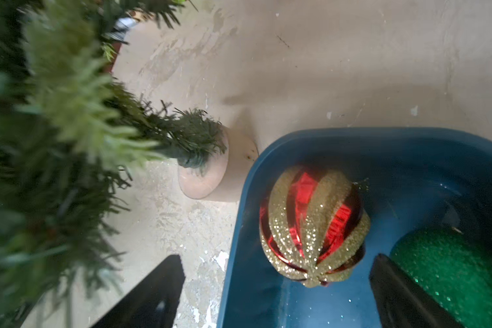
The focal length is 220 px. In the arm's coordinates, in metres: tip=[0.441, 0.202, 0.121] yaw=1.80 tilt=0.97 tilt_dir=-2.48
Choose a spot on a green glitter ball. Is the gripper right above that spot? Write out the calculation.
Green glitter ball: at (455, 276)
Going straight down, the gripper lands at: (306, 262)
Error right in the picture: about 0.067 m
Error up in the picture: about -0.004 m
Picture right, in the arm's axes = (cos(yaw), sin(yaw)) = (cos(1.80), sin(1.80)) = (-0.227, 0.974)
Picture up, in the arm's axes = (-sin(yaw), cos(yaw)) = (-0.974, -0.227)
Move = error right * picture right + error up * picture up = 0.067 * (-0.227, 0.974) + (-0.004) * (-0.974, -0.227) = (-0.011, 0.066) m
Goal = tip + move = (0.441, 0.202) + (-0.011, 0.066) = (0.430, 0.268) m
Length of the move = sqrt((-0.011)^2 + 0.066^2) = 0.067 m
Lined up (within 0.02 m)? 0.067 >= 0.02, so no
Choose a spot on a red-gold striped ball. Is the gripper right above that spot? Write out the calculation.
Red-gold striped ball: at (312, 228)
Going straight down, the gripper lands at: (306, 262)
Error right in the picture: about 0.006 m
Error up in the picture: about 0.016 m
Picture right, in the arm's axes = (cos(yaw), sin(yaw)) = (cos(1.80), sin(1.80)) = (-0.227, 0.974)
Picture up, in the arm's axes = (-sin(yaw), cos(yaw)) = (-0.974, -0.227)
Move = error right * picture right + error up * picture up = 0.006 * (-0.227, 0.974) + 0.016 * (-0.974, -0.227) = (-0.017, 0.002) m
Goal = tip + move = (0.441, 0.202) + (-0.017, 0.002) = (0.424, 0.204) m
Length of the move = sqrt((-0.017)^2 + 0.002^2) = 0.017 m
Lined up (within 0.02 m)? 0.017 < 0.02, so yes
